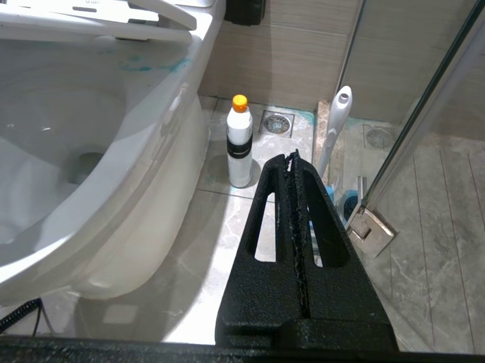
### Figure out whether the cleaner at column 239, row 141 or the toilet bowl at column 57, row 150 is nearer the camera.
the toilet bowl

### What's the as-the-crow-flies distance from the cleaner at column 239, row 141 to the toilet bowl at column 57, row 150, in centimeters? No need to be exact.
roughly 37 cm

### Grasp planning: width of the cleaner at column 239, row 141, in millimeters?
roughly 59 mm

